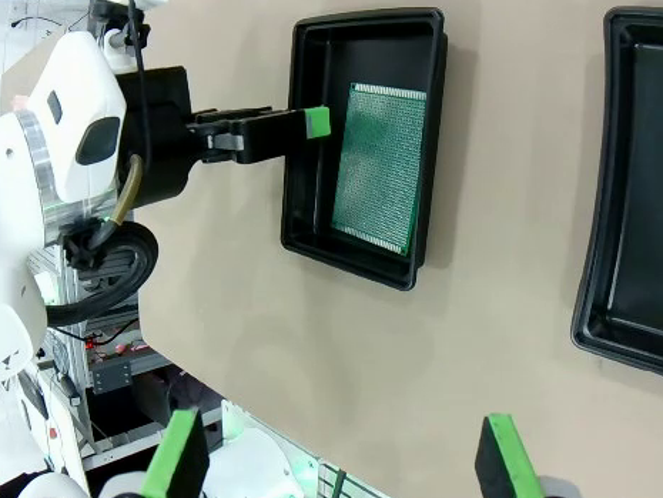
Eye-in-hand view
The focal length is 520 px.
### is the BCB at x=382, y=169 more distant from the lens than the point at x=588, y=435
yes

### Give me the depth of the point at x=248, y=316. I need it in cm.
About 52.5 centimetres from the camera.

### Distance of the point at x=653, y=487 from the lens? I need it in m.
The camera is 0.255 metres from the point at x=653, y=487.

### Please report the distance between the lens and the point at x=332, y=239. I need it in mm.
Its depth is about 421 millimetres.

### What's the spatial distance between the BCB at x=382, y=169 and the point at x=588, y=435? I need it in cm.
The distance is about 24.1 centimetres.

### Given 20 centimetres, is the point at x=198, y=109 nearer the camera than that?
no

